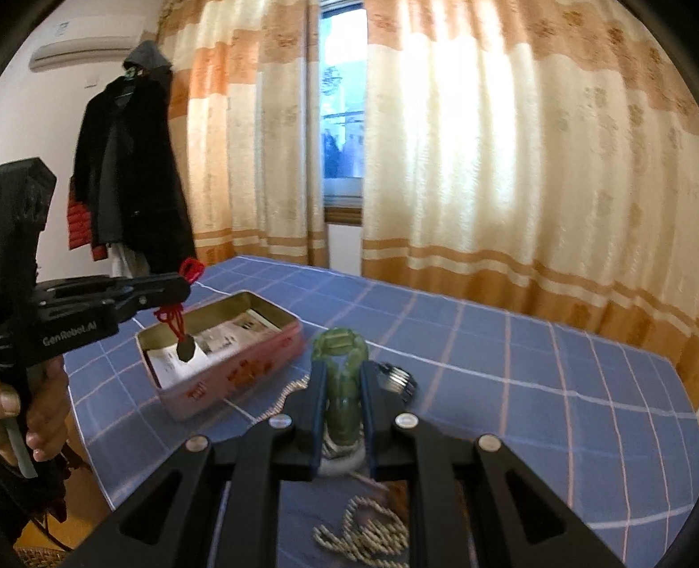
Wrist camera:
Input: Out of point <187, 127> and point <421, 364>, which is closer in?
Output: point <421, 364>
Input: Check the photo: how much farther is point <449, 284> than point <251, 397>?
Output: 53.0 cm
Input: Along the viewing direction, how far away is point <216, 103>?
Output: 93.8 cm
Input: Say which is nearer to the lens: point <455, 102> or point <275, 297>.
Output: point <275, 297>
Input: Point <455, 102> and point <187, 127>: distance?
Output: 113.1 cm
